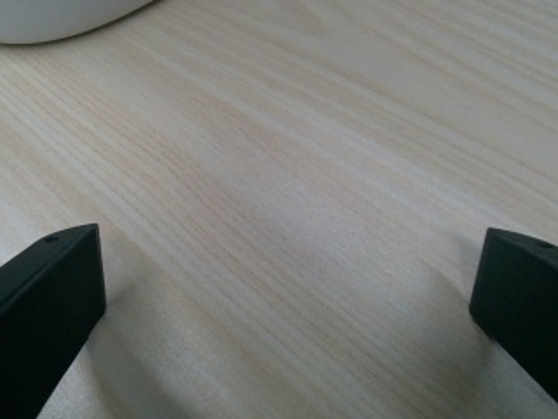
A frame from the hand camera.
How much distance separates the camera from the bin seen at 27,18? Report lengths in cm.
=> About 11.8 centimeters from the camera.
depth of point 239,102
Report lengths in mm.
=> Looks like 127 millimeters.
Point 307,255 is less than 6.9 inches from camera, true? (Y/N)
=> Y.
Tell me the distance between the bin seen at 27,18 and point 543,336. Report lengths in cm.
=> approx 16.3 centimeters
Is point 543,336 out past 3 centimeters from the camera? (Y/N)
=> Y.
